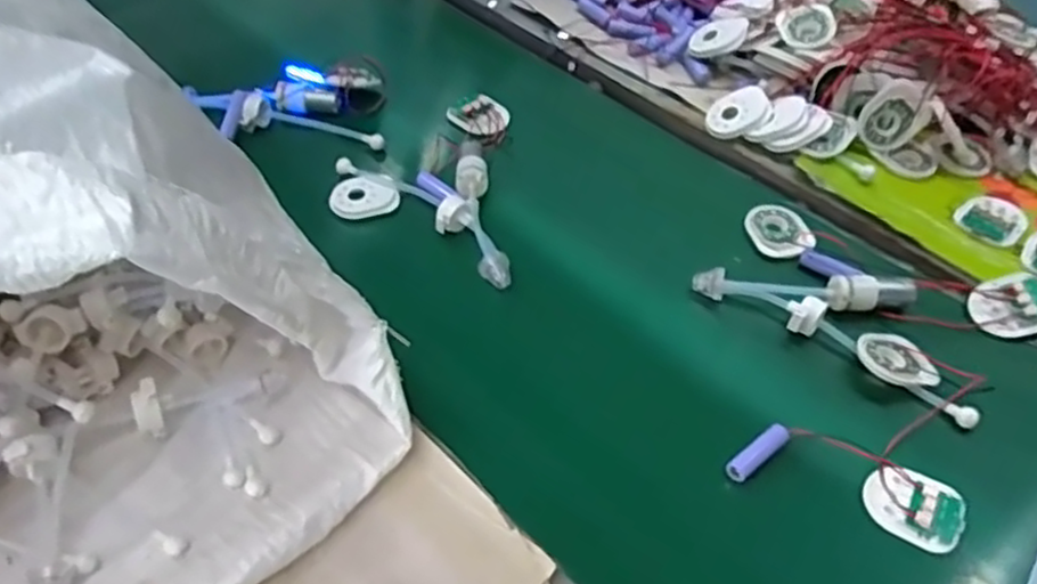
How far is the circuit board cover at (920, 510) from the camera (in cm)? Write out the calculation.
Endpoints: (862, 485), (964, 530)
Real size ≈ 6.9 cm
Size in the image = √((964 - 862)² + (530 - 485)²) = 111 px
Focal length ≈ 790 px
Depth = focal length × real size / size in the image = 790 × 6.9 / 111 = 49.1 cm
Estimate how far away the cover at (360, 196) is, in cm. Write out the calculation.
Endpoints: (328, 199), (400, 199)
Real size ≈ 6.1 cm
Size in the image = 400 - 328 = 72 px
Depth = focal length × real size / size in the image = 790 × 6.1 / 72 = 66.9 cm
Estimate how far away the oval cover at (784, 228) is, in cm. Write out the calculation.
Endpoints: (746, 232), (813, 233)
Real size ≈ 5.6 cm
Size in the image = √((813 - 746)² + (233 - 232)²) = 67 px
Depth = focal length × real size / size in the image = 790 × 5.6 / 67 = 66.0 cm
